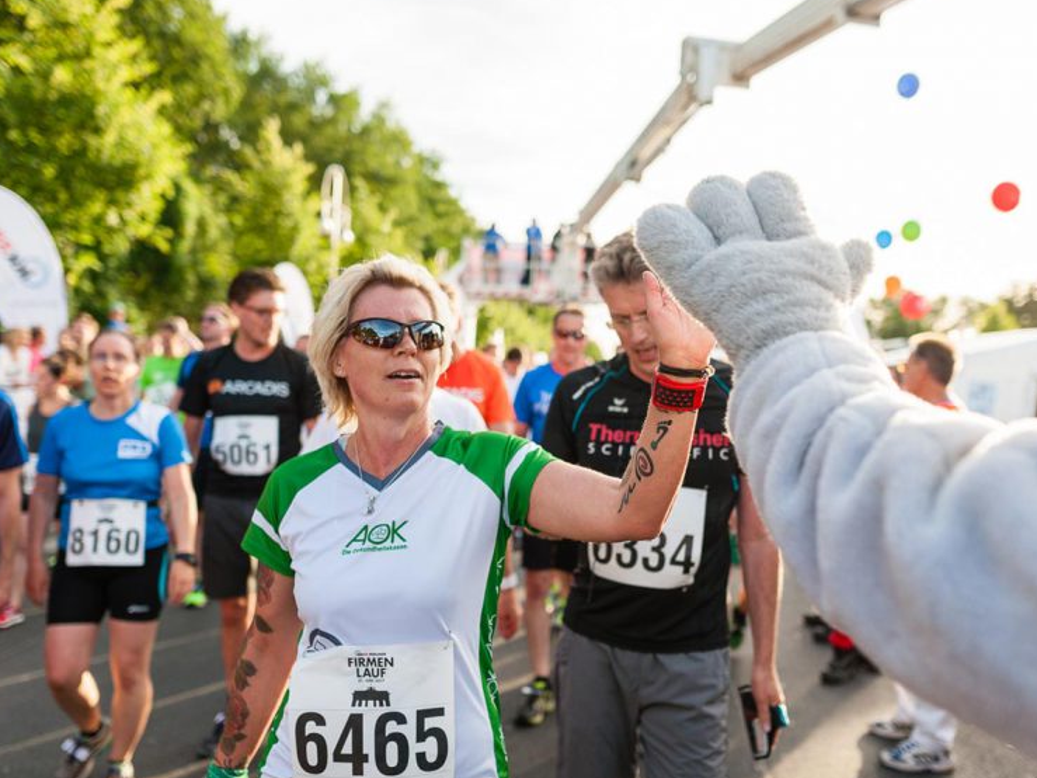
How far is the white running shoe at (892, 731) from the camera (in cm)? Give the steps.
Edges: (867, 726), (911, 733)
Real span across the view ≈ 25.0 cm
Span in pixels = √((911 − 867)² + (733 − 726)²) = 45 px
Focal length ≈ 860 px
Depth = focal length × real span ÷ span in pixels = 860 × 25.0 ÷ 45 = 477.8 cm
